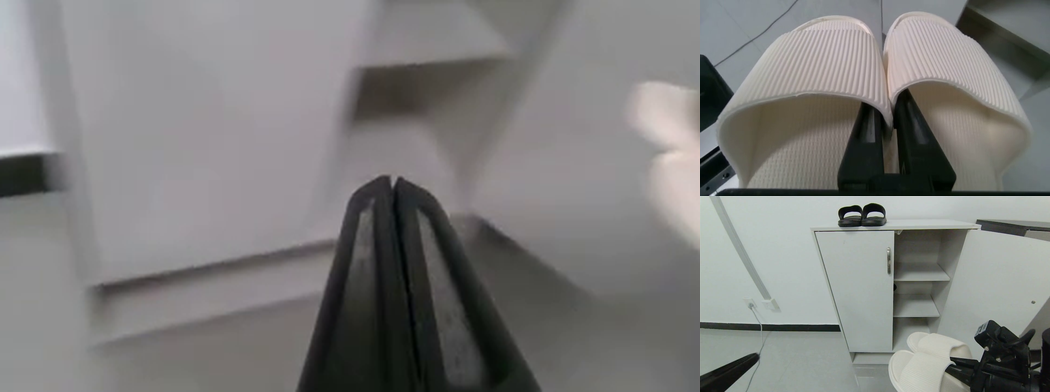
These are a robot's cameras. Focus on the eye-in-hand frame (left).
<question>Give me the range from the camera to the cabinet at pixel (213, 68). Answer in centimeters.</question>
<answer>42.2 cm</answer>
<question>I'd like the distance from the camera to pixel (74, 179). Answer in centimeters.</question>
<answer>43.3 cm</answer>
<question>What depth does the camera see pixel (85, 132) at (centimeters)?</question>
<answer>40.5 cm</answer>
<question>Say the depth of pixel (274, 288). Answer in centimeters.</question>
<answer>66.6 cm</answer>
<question>What's the distance to pixel (204, 155) from the camera position (centimeters)?</question>
<answer>46.9 cm</answer>
